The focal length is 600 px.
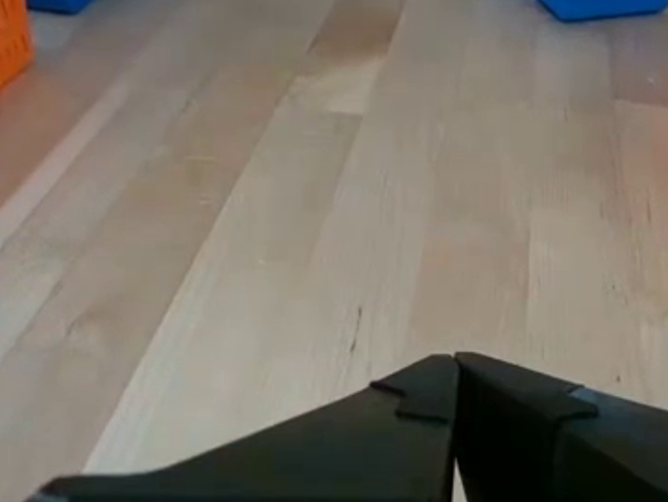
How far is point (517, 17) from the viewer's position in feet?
1.35

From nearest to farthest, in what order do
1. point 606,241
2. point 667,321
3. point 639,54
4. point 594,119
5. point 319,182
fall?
point 667,321, point 606,241, point 319,182, point 594,119, point 639,54

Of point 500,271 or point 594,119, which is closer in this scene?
point 500,271

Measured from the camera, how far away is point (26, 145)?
31.2 centimetres

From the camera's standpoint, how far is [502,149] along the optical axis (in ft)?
1.02

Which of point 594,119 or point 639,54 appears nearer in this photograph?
point 594,119

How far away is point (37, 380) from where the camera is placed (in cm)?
22.0

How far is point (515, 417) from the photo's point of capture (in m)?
0.07

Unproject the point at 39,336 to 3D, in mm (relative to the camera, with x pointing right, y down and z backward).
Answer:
(-109, 32, -234)

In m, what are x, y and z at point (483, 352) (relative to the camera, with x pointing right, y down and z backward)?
(0.058, 0.039, -0.224)

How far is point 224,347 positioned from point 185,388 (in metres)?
0.02

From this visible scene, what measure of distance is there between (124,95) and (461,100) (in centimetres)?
18.5

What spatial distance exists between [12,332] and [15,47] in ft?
0.60

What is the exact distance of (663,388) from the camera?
212 millimetres

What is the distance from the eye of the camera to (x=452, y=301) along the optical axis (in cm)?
24.2

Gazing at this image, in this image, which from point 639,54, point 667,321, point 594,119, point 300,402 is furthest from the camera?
point 639,54

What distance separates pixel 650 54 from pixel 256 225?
29.1 centimetres

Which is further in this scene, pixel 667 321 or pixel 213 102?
pixel 213 102

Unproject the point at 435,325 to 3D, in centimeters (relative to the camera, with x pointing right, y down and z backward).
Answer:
(4.1, 2.9, -23.4)

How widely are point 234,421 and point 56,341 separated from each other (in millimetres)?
77

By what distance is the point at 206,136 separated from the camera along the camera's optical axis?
1.044ft

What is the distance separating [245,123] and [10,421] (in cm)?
18.1

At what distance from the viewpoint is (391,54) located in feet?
1.24
